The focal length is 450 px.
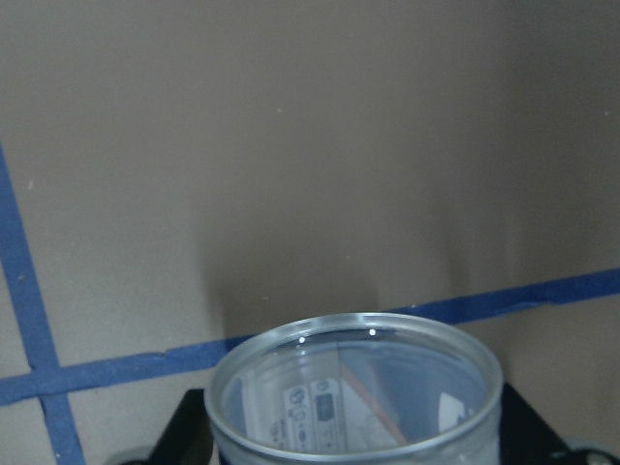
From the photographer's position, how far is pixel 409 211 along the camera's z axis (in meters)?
0.159

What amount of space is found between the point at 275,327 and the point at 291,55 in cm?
9.3

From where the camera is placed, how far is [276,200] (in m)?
0.155

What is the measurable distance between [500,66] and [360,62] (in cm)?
4.9

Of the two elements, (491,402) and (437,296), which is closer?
(491,402)

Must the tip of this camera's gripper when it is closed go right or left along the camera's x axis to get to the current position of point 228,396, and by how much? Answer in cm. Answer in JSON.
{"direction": "left", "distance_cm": 3.9}

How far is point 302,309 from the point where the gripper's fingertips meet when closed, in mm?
34

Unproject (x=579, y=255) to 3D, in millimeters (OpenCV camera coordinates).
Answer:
(99, 8, 166)

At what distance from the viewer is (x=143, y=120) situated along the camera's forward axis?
14.9 cm

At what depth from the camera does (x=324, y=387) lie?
15.6 cm

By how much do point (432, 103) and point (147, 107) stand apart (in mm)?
96

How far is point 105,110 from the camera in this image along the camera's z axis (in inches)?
5.81

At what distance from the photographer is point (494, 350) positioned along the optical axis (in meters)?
0.168

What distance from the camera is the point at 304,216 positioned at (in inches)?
6.17

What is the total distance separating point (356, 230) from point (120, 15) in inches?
4.11

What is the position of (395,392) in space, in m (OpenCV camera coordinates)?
(0.029, 0.055, 0.155)

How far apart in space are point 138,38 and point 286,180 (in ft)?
0.217

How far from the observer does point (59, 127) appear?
147mm

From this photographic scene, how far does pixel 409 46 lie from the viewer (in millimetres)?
151

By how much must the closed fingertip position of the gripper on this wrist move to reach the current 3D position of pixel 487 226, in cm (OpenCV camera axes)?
(5.1, -6.1, 0.1)

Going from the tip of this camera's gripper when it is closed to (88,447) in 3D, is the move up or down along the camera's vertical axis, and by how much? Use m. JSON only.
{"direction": "down", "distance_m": 0.020}

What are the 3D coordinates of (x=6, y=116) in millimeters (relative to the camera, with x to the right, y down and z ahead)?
(-99, -38, 146)

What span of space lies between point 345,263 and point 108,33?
10.9cm
